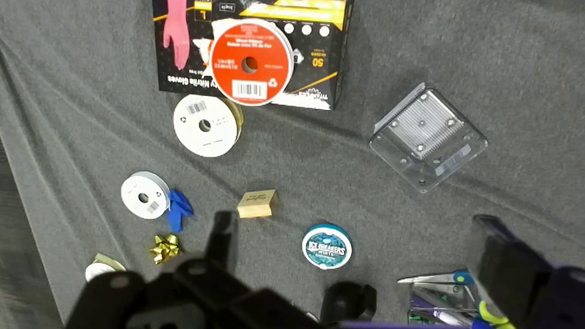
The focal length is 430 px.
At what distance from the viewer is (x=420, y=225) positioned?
66.4 centimetres

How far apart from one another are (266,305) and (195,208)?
2.175ft

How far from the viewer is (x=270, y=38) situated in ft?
1.667

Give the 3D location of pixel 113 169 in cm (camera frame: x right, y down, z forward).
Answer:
(-30.8, 0.8, 73.5)

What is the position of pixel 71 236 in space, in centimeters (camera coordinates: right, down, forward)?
(-42.8, 14.0, 82.0)

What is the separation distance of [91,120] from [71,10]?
167mm

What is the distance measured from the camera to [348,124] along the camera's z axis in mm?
620

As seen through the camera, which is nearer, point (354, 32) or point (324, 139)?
point (354, 32)

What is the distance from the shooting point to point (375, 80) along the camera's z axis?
585 mm

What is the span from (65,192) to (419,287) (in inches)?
25.25

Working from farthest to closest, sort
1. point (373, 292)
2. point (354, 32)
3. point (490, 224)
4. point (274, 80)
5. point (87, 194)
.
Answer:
point (87, 194) → point (373, 292) → point (354, 32) → point (274, 80) → point (490, 224)

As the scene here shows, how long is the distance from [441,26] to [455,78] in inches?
2.66

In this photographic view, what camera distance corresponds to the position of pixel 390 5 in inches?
21.37

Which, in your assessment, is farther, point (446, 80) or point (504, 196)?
point (504, 196)

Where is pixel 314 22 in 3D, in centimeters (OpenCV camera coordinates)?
(2.6, -16.8, 52.0)

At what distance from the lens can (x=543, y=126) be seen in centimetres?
56.5

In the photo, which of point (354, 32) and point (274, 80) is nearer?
point (274, 80)

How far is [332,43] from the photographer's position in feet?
1.724

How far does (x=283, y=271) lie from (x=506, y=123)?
416mm

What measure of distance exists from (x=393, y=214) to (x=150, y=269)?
1.529 ft

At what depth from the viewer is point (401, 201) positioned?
653 mm

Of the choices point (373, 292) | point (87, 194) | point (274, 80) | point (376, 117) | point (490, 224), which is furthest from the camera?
point (87, 194)

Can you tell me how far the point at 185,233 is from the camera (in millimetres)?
760
